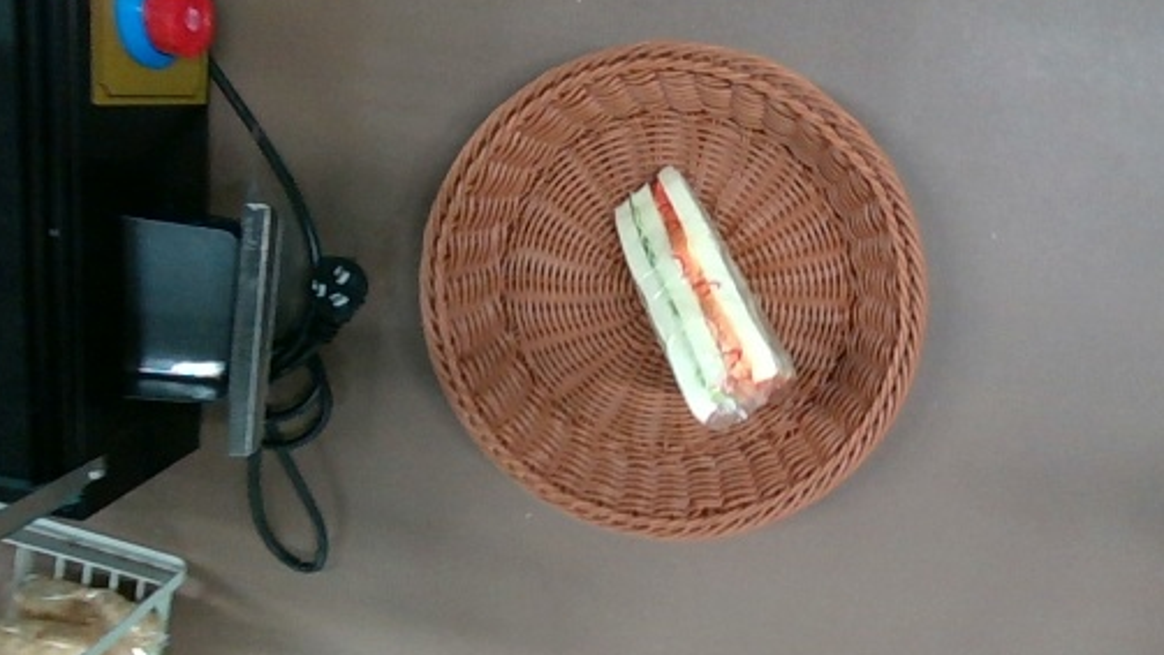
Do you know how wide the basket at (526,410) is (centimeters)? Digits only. 29.2
